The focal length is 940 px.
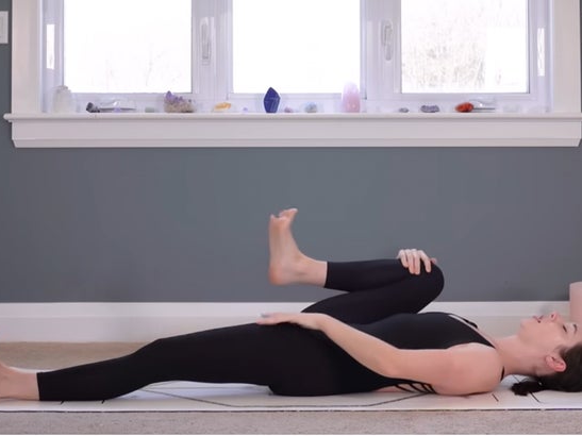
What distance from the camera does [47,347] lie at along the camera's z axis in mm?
3426

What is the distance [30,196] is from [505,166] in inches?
71.0

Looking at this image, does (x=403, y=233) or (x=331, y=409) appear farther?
(x=403, y=233)

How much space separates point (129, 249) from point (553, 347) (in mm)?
1758

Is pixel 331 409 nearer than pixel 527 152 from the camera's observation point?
Yes

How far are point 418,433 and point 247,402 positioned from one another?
485mm

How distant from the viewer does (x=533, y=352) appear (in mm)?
2387

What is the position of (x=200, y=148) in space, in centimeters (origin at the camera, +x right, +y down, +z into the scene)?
(-34, -26, 354)

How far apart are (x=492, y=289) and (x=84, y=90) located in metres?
1.75

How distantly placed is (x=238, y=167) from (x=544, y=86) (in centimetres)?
122

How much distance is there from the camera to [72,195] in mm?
3549

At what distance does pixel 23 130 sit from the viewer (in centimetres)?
351

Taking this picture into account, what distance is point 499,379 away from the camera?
7.87 feet

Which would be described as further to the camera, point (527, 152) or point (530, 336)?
point (527, 152)

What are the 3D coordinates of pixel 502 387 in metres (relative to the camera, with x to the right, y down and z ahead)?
(0.58, 0.46, 2.55)

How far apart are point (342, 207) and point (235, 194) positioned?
41 cm

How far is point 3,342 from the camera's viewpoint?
3513 mm

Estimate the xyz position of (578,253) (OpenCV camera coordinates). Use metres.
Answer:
(1.09, 0.14, 3.56)

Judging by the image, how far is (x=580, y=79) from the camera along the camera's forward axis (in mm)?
3522

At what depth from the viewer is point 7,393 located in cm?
235

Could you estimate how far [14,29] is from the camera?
351 cm
